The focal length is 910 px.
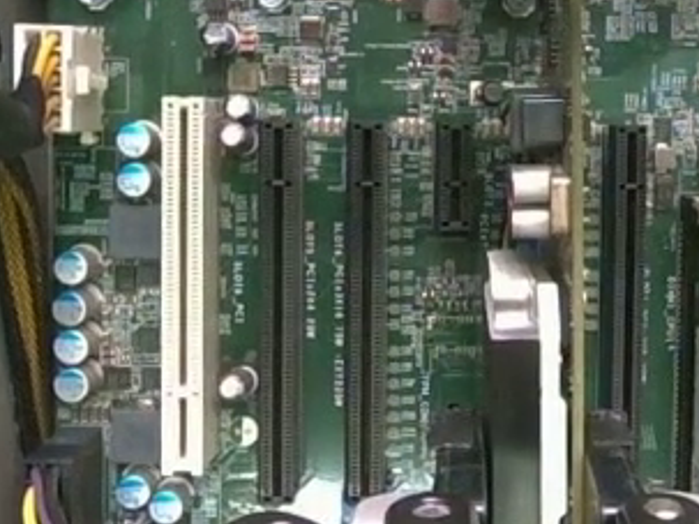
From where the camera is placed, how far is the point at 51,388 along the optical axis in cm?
23.1

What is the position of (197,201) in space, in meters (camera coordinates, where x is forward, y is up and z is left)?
(0.214, 0.014, 0.034)

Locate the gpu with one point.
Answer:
[547,352]

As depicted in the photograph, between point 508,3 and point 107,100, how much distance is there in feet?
0.324

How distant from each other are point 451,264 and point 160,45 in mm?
87

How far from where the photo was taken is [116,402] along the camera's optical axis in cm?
23.2

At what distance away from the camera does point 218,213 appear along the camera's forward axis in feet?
0.728

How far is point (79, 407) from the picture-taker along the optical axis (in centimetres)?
23.2

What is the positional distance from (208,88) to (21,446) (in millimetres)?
96

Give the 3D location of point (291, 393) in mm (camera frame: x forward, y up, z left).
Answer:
(227, -31, 13)

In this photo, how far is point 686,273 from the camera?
21.3 cm

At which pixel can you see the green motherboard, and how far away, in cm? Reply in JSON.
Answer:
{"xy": [425, 54], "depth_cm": 21.6}

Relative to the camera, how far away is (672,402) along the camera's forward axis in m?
0.221

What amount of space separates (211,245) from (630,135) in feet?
0.336

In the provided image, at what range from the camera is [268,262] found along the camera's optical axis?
8.78 inches

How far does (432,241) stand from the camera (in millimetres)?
222
